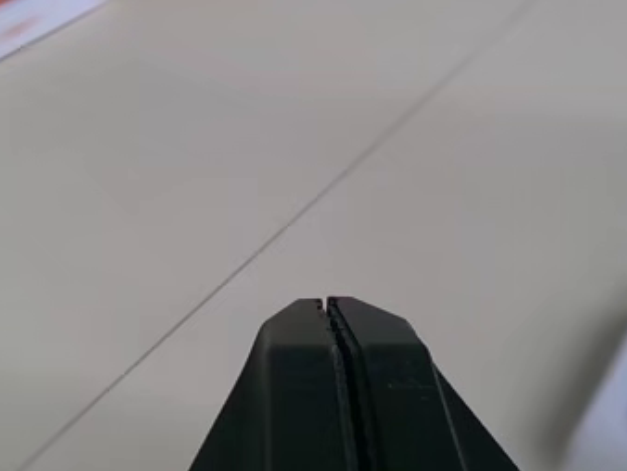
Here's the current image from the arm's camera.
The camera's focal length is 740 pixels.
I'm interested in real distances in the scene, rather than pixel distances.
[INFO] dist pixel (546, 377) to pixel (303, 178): 5 in
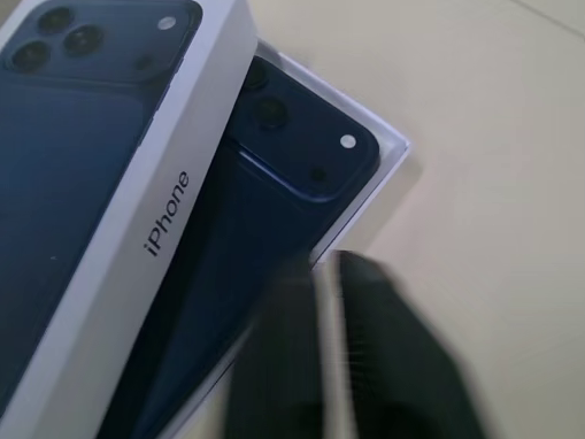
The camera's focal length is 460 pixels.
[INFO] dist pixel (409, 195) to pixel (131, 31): 4 in
